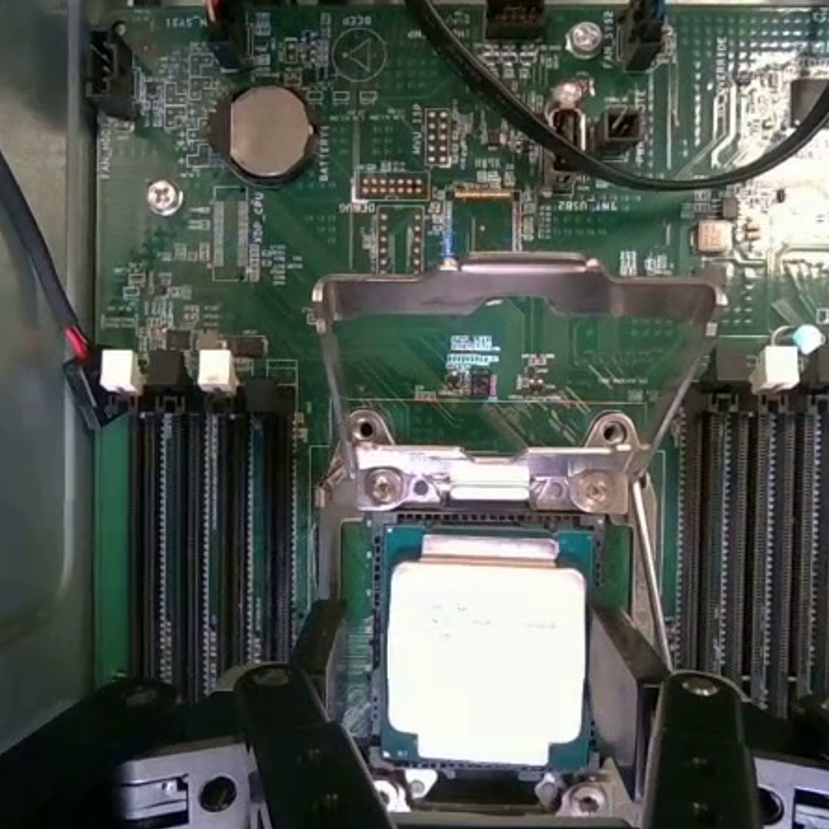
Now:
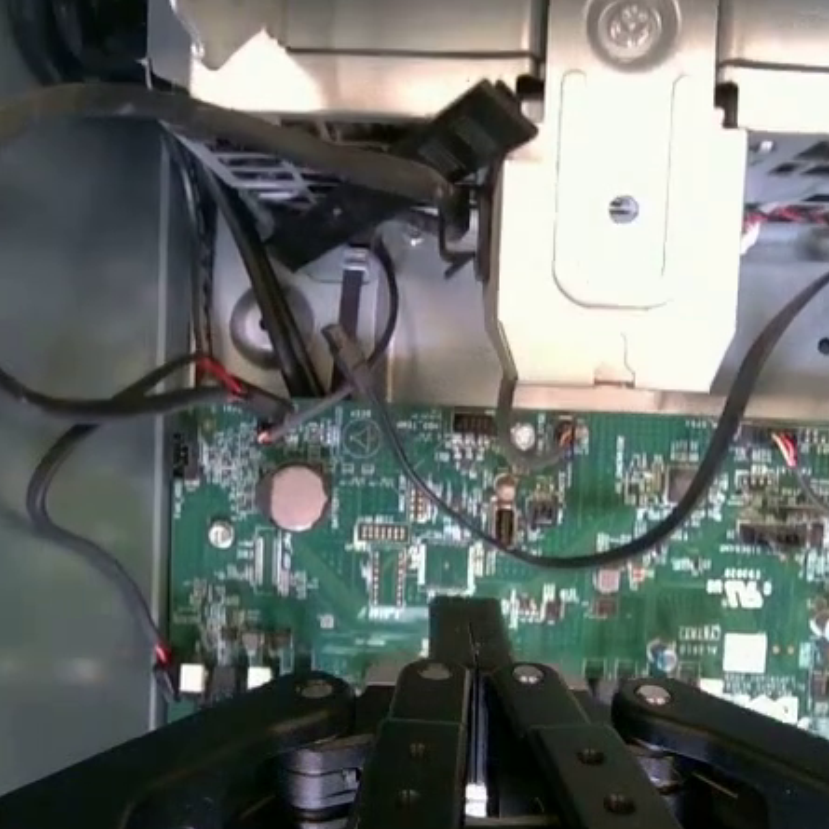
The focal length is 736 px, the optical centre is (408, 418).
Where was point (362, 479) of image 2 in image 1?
[360, 112]
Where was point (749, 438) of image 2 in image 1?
out of view
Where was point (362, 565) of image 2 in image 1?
[363, 232]
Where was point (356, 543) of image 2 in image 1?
[355, 201]
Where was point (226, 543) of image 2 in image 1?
[171, 208]
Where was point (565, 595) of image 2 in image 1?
[652, 264]
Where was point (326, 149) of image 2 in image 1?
out of view
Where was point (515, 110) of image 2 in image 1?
out of view
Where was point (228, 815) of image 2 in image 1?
on the gripper
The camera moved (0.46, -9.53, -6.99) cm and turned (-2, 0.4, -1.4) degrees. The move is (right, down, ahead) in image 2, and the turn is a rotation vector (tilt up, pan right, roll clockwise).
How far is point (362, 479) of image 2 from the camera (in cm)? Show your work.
Same point in image 1: (360, 112)
Lens distortion: small
Without the rotation = (360, 112) rotated by (2, -0.4, 1.4) degrees = (362, 80)
Parallax in y = 80 − 479 = -399 px
Pixels from centre = 80 − 418 = -338 px
Depth = (focal length × move down − pixels from centre × move ahead) ÷ parallax = (736 × (-9.53) − (-338) × (-6.99)) ÷ (-399) = (-7014.08 − 2362.62) ÷ (-399) = -9376.7 ÷ (-399) = 23.5 cm
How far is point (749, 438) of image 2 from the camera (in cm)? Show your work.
Same point in image 1: out of view, so can't triangulate
Estimated depth ≈ 22.8 cm
